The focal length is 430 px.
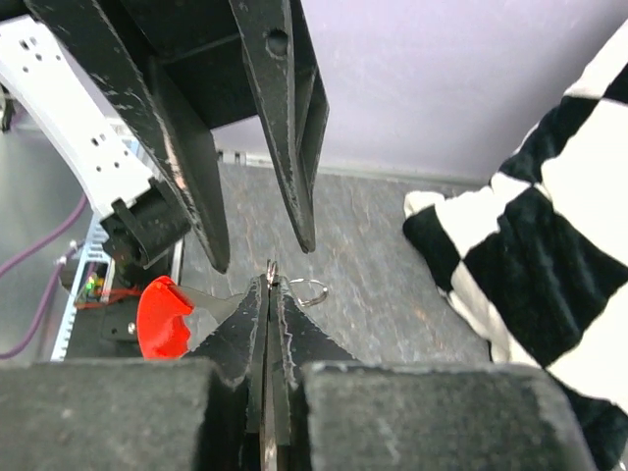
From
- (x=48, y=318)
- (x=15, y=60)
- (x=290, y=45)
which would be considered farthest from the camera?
(x=48, y=318)

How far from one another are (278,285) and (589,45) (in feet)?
2.551

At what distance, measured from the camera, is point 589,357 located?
0.492 metres

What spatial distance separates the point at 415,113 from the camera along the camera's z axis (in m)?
0.767

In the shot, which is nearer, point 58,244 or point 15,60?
point 15,60

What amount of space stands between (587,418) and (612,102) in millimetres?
369

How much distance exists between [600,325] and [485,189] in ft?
0.728

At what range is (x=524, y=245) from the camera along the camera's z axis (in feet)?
1.719

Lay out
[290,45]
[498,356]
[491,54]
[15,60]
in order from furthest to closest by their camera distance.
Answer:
[491,54] > [498,356] > [15,60] > [290,45]

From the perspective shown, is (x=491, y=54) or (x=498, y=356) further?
(x=491, y=54)

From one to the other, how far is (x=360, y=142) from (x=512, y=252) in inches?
14.66

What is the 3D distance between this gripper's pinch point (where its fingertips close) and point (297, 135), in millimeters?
59

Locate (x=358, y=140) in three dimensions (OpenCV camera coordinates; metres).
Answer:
(0.081, -0.176, 0.801)

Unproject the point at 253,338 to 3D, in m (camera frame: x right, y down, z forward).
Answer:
(-0.013, 0.022, 0.091)

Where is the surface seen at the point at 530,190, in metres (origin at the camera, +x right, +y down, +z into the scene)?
(0.265, -0.055, 0.549)

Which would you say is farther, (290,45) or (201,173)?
(201,173)

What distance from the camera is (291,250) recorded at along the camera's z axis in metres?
0.622

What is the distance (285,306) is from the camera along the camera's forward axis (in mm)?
112

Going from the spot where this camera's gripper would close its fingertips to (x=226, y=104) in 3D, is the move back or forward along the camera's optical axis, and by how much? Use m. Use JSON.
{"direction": "forward", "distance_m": 0.048}

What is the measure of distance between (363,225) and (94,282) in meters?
0.404

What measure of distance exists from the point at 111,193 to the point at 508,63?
25.18 inches

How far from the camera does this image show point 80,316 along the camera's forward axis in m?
0.476

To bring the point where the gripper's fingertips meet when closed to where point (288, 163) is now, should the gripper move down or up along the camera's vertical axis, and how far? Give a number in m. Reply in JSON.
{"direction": "up", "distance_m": 0.044}

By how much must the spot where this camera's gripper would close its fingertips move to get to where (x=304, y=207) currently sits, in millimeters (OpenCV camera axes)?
(12, -28, 19)

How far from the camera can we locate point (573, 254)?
502 mm

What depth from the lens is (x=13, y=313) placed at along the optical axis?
1.505 ft

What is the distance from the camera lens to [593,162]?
0.522 m
